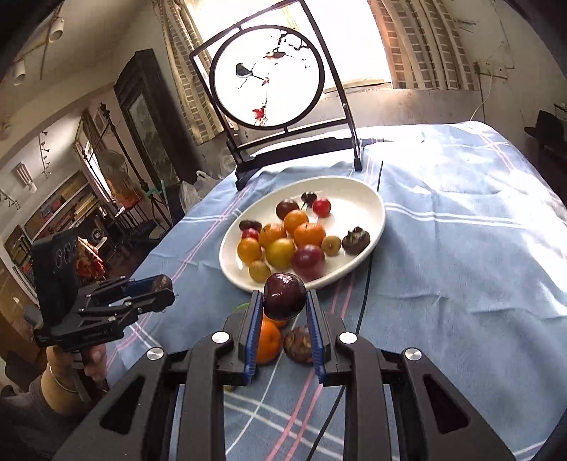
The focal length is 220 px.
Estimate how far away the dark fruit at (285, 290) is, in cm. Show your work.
Actual span ~ 2.8 cm
Edges: (285, 272), (285, 320)
Apparent span = 320 - 272 = 48 px
Distance from the camera = focal length * actual span / apparent span = 220 * 2.8 / 48 = 12.8 cm
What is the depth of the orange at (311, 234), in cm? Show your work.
Actual span ~ 4.3 cm
Edges: (293, 235), (325, 234)
Apparent span = sqrt((325 - 293)**2 + (235 - 234)**2) = 32 px
Distance from the camera = focal length * actual span / apparent span = 220 * 4.3 / 32 = 29.6 cm
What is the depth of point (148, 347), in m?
0.267
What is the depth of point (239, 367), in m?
0.066
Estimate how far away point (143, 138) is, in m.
1.459
